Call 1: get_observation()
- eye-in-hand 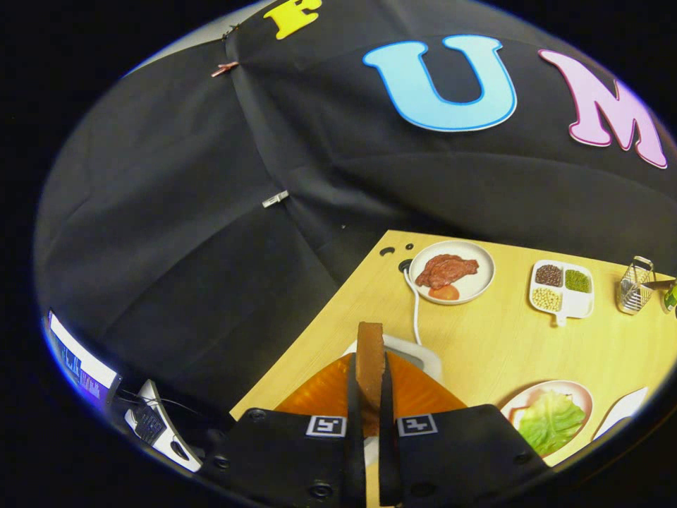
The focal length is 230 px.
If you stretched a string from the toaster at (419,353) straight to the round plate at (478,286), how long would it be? Approximately 30.6 centimeters.
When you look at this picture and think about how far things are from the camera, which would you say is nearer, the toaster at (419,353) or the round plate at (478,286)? The toaster.
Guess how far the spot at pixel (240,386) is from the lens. Approximately 73.8 centimeters.
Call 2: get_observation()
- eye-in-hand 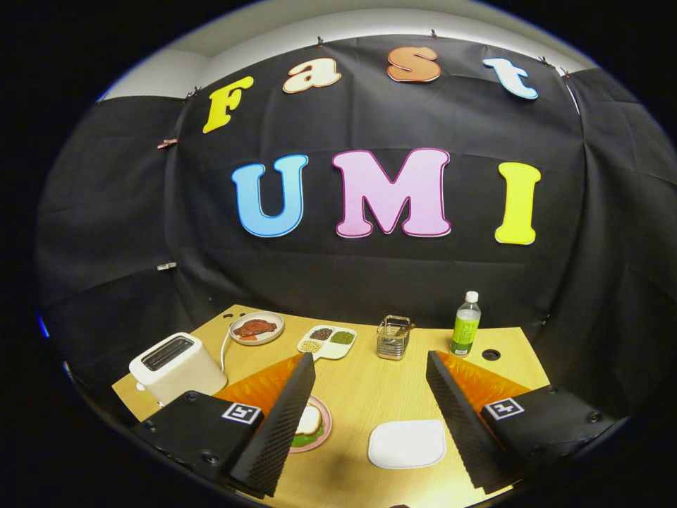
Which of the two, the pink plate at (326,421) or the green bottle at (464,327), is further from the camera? The green bottle.
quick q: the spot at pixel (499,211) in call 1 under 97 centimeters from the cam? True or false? True.
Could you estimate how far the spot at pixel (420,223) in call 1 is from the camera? Approximately 69.6 centimeters.
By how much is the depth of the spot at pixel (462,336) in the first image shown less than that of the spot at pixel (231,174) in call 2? 46.9 centimeters.
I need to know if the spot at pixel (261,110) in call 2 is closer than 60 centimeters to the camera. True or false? False.
